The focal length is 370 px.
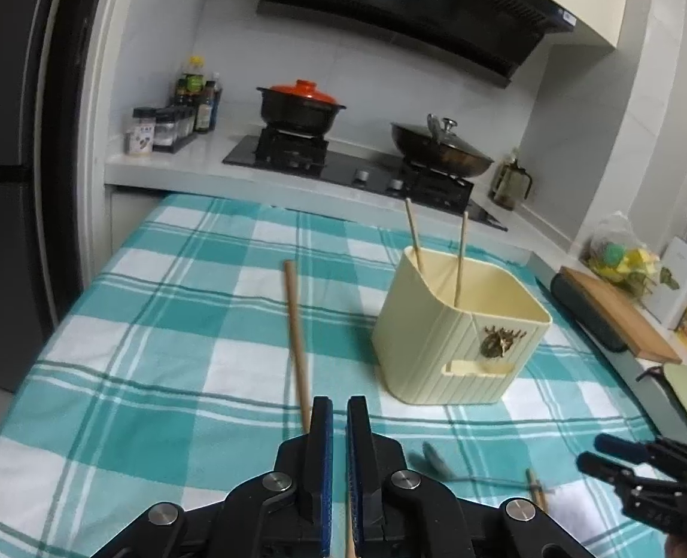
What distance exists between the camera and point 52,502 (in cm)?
16.4

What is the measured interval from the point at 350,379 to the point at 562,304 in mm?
586

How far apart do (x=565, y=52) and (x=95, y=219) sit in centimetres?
156.1

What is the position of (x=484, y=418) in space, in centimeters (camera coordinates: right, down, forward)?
(16.1, 15.5, 37.5)

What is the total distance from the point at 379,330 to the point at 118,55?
0.695 meters

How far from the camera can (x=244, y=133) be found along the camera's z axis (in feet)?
3.775

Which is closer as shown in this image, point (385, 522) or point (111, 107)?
point (385, 522)

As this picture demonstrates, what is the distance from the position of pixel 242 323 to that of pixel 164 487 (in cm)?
21.6

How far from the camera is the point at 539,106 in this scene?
3.834 ft

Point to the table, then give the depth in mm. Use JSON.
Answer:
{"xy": [194, 337], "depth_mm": 362}

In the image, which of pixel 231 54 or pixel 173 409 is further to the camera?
pixel 231 54

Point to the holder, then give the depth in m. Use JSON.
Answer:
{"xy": [459, 331], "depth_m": 0.320}

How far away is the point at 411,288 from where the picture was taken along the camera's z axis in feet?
1.201

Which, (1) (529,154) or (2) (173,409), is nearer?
(2) (173,409)

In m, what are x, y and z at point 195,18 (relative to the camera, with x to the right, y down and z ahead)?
(-0.452, -0.839, 0.886)

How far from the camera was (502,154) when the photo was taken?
1.302m

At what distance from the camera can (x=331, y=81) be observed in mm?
1122

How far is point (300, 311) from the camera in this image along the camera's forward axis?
0.459 metres

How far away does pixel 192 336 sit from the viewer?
1.192ft
